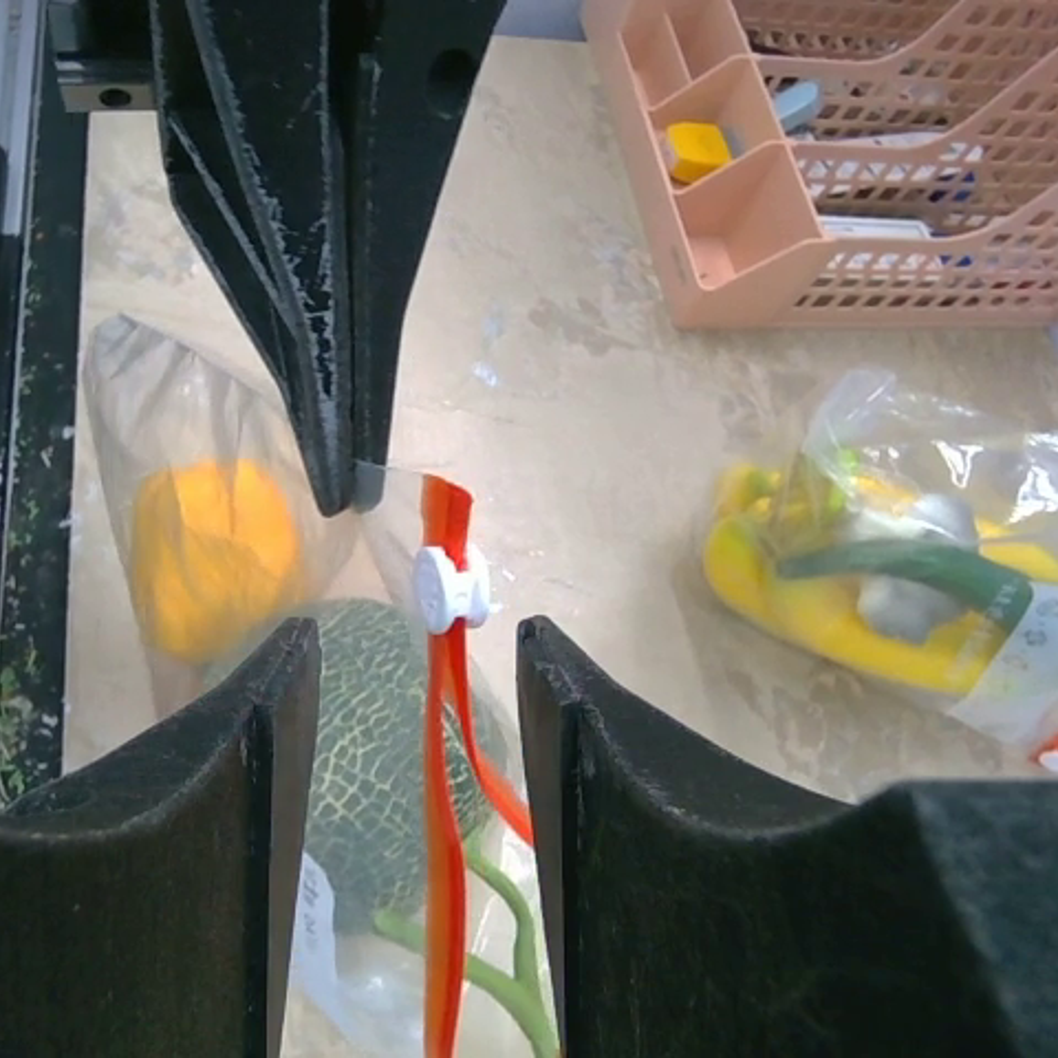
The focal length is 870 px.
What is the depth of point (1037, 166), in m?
0.615
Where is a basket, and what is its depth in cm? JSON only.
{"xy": [995, 175], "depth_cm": 61.8}
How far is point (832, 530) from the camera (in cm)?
39.5
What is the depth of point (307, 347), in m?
0.149
